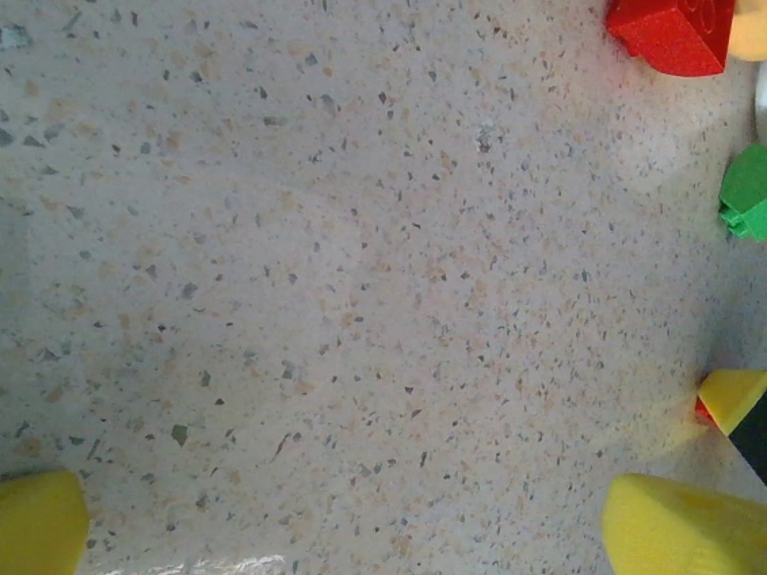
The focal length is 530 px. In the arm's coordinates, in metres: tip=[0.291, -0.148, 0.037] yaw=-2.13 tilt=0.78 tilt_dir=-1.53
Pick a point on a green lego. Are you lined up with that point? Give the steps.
Green lego: pixel (744, 185)
Where the gripper would land, going straight down: (256, 453)
Error right in the picture ≈ 0.264 m
Error up in the picture ≈ 0.083 m
Picture right, in the arm's axes = (cos(yaw), sin(yaw)) = (cos(-2.13), sin(-2.13)) = (-0.531, -0.848)
Picture up, in the arm's axes = (-sin(yaw), cos(yaw)) = (0.848, -0.531)
Move = error right × picture right + error up × picture up = 0.264 × (-0.531, -0.848) + 0.083 × (0.848, -0.531) = (-0.070, -0.268) m
New position = tip + move = (0.291, -0.148) + (-0.070, -0.268) = (0.221, -0.416) m
Length of the move = √((-0.070)² + (-0.268)²) = 0.277 m
Lined up (within 0.02 m)? 0.277 ≥ 0.02, so no
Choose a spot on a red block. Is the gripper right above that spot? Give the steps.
Red block: pixel (672, 22)
Where the gripper would land, going straight down: (256, 453)
Error right in the picture ≈ 0.144 m
Error up in the picture ≈ 0.123 m
Picture right, in the arm's axes = (cos(yaw), sin(yaw)) = (cos(-2.13), sin(-2.13)) = (-0.531, -0.848)
Picture up, in the arm's axes = (-sin(yaw), cos(yaw)) = (0.848, -0.531)
Move = error right × picture right + error up × picture up = 0.144 × (-0.531, -0.848) + 0.123 × (0.848, -0.531) = (0.028, -0.187) m
New position = tip + move = (0.291, -0.148) + (0.028, -0.187) = (0.319, -0.335) m
Length of the move = √(0.028² + (-0.187)²) = 0.189 m
Lined up (within 0.02 m)? 0.189 ≥ 0.02, so no
